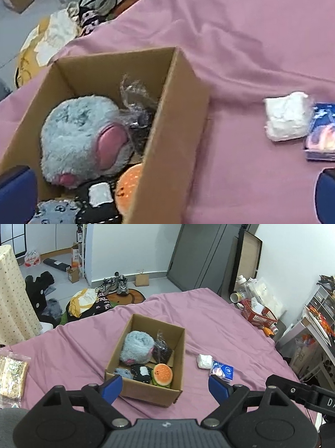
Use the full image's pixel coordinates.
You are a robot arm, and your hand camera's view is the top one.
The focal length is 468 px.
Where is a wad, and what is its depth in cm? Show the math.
Pixel: (285, 116)
Edge pixels: (288, 94), (290, 141)
Span in the image = sqrt((290 - 288)^2 + (141 - 94)^2) = 47 px
Physical span ≈ 4.3 cm
Distance from the camera = focal length * physical span / span in the image = 468 * 4.3 / 47 = 42.8 cm
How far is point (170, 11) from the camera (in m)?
0.617
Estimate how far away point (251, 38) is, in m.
0.533
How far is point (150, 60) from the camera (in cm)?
45.5
